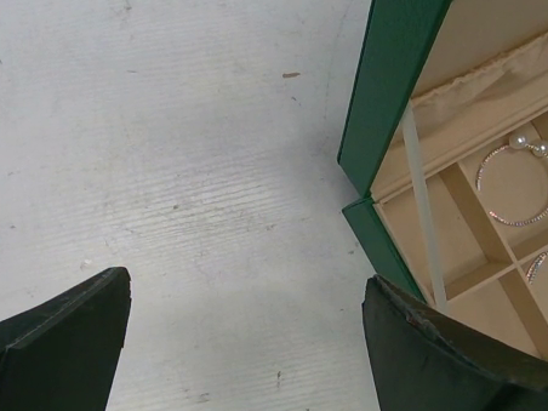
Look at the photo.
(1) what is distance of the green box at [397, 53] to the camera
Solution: Around 16.7 cm
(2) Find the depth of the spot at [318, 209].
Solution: Around 33.2 cm
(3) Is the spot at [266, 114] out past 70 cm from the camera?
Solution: Nope
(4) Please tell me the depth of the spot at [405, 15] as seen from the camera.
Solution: Around 15.1 cm
